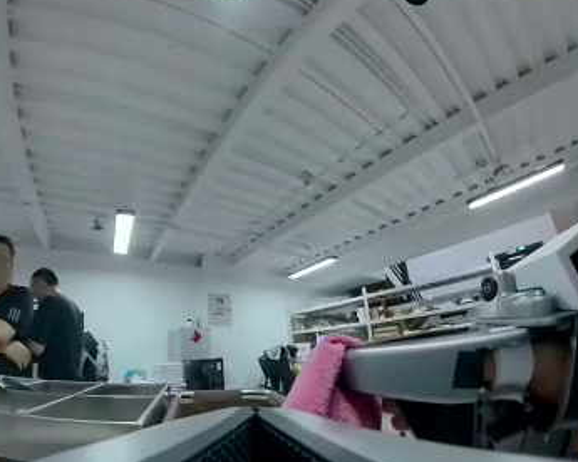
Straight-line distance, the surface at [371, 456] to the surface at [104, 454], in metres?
0.079 metres
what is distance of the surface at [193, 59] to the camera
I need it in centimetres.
176.3 centimetres
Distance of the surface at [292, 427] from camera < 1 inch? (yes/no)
no
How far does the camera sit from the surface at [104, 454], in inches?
1.6 inches
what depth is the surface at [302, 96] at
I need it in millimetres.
2232 millimetres
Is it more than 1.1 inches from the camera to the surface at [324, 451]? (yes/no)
yes
